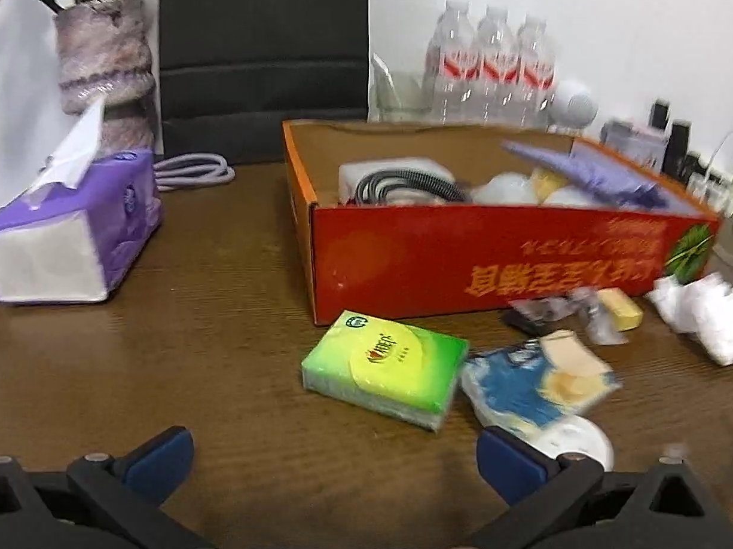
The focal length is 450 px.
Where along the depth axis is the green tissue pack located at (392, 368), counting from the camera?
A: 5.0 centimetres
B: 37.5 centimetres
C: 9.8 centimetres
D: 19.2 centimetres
D
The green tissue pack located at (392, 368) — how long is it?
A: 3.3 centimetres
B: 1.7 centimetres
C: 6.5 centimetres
C
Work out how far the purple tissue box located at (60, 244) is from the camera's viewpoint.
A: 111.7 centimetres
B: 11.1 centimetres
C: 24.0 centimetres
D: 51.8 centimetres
C
